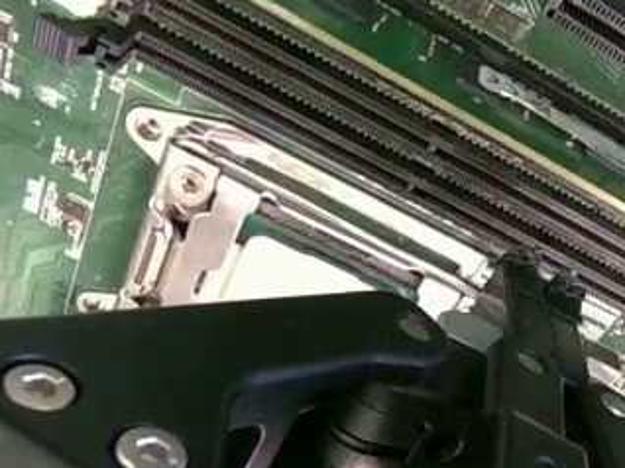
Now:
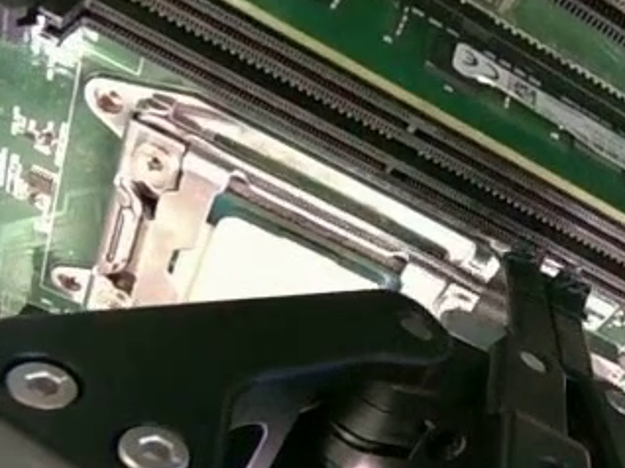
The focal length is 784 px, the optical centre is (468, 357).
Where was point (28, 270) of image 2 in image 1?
[54, 297]
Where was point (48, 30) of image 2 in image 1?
[105, 58]
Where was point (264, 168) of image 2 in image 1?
[292, 189]
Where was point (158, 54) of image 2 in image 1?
[200, 82]
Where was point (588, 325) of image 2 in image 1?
[588, 333]
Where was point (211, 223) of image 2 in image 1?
[239, 243]
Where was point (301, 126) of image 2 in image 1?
[330, 147]
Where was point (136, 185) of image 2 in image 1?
[169, 208]
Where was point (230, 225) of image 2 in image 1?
[258, 244]
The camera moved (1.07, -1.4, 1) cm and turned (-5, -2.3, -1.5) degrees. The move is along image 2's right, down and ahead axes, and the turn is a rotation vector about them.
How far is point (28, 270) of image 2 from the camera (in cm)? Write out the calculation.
Same point in image 1: (54, 297)
Lens distortion: small
Without the rotation = (54, 297) rotated by (5, 2.3, 1.5) degrees = (92, 219)
Shift in x = 92 - 28 = 64 px
Pixels from centre = 92 - 468 = -376 px
Depth = (focal length · move right - pixels from centre · move ahead) / shift = (784 · 1.07 - (-376) · 1) / 64 = (838.88 - (-376)) / 64 = 1214.88 / 64 = 19.0 cm
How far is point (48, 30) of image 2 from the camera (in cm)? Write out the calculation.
Same point in image 1: (105, 58)
Lens distortion: too large to triangulate
Depth ≈ 12.7 cm
